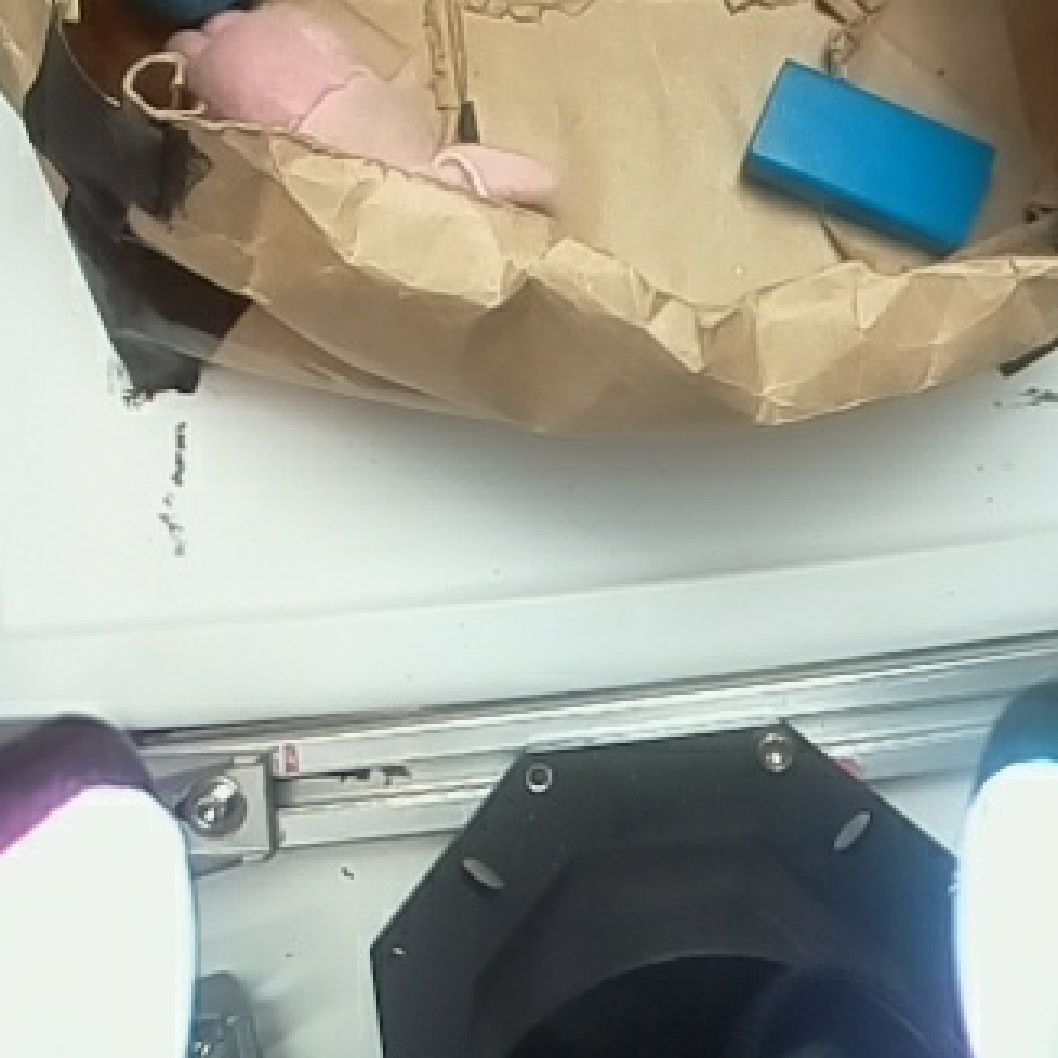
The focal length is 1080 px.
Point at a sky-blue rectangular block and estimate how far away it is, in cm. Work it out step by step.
Location: (838, 147)
Edges: (764, 117), (979, 207)
Size in pixels = √((979 - 764)² + (207 - 117)²) = 233 px
Physical size ≈ 6.1 cm
Depth = focal length × physical size / size in pixels = 1080 × 6.1 / 233 = 28.3 cm
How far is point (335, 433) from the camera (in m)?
0.283
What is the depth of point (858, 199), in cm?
28.0
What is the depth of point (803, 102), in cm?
28.1
